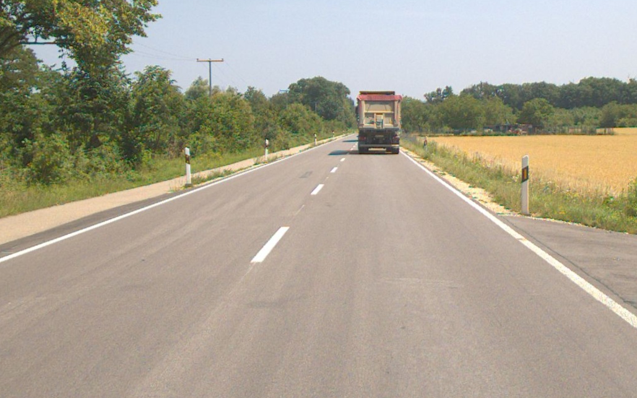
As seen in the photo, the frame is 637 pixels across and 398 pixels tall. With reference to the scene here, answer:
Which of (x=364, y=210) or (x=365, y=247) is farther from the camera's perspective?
(x=364, y=210)

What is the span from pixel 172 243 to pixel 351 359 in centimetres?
758

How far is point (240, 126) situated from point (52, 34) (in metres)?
35.5

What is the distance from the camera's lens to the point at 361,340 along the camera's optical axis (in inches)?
287

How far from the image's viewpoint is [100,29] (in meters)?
32.9

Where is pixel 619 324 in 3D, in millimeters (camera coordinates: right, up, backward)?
(2412, -967, -7958)

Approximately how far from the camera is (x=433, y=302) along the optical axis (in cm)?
885

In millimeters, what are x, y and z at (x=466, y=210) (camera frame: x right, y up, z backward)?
(2777, -208, -18663)

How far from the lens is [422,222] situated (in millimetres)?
16188

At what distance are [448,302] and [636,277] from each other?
2.63 meters

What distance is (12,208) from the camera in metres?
23.4

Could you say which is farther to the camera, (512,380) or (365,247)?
(365,247)

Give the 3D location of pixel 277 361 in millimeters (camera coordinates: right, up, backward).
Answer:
(-267, -1024, -6748)

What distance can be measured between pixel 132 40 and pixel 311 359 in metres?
35.4

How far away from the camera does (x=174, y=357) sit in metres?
6.85

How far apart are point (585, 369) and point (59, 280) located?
6355 mm

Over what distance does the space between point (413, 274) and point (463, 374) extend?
14.0ft

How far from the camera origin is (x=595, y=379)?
6.09 metres

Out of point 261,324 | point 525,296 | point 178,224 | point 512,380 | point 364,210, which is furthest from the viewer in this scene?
point 364,210

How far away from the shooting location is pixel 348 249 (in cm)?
1271

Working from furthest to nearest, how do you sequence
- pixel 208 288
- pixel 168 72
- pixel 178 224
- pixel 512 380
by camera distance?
pixel 168 72 → pixel 178 224 → pixel 208 288 → pixel 512 380

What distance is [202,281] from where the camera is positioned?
10201 mm

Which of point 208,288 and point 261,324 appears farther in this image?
point 208,288
